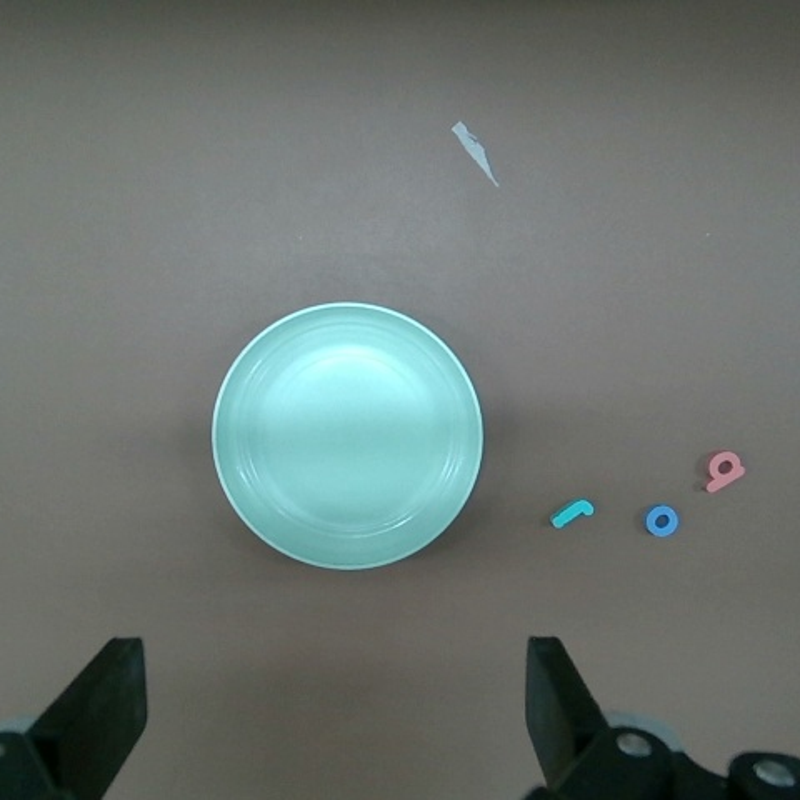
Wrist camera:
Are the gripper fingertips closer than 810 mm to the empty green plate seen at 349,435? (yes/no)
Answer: Yes
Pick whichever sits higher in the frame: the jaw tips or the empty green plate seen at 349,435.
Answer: The empty green plate seen at 349,435
